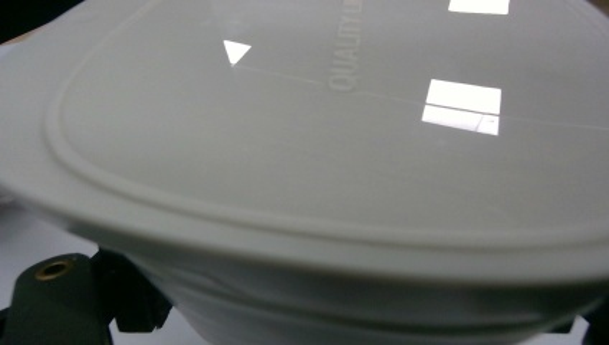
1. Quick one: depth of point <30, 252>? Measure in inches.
7.6 inches
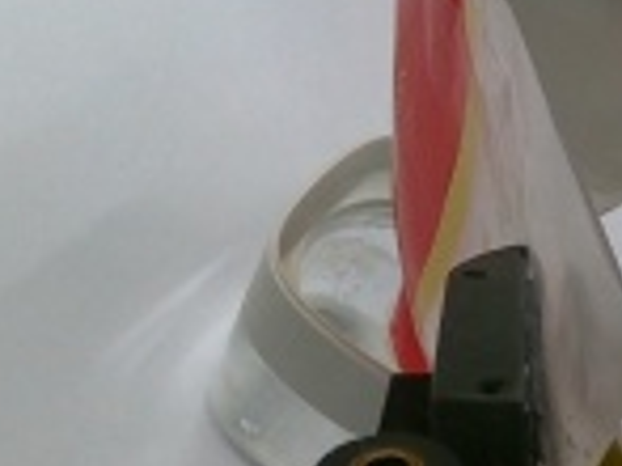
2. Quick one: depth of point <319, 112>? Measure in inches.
15.9 inches
